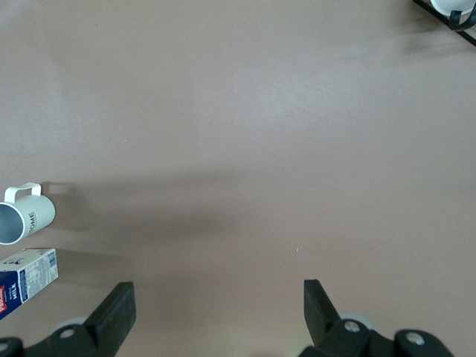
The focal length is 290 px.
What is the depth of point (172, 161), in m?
0.61
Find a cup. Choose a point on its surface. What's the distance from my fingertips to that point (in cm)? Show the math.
Where the fingertips would meet: pixel (220, 284), depth ≈ 16.4 cm
Cup: pixel (25, 215), depth ≈ 54.2 cm
Forward = object depth − fingertip depth = 54.2 − 16.4 = 37.8 cm
Right of the fingertips ≈ -39.6 cm
Down from the fingertips ≈ 0.8 cm
Straight-line distance = √(forward² + right² + down²) = √(37.8² + (-39.6)² + 0.8²) = 54.8 cm
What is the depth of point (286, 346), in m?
0.68
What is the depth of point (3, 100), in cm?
59.9
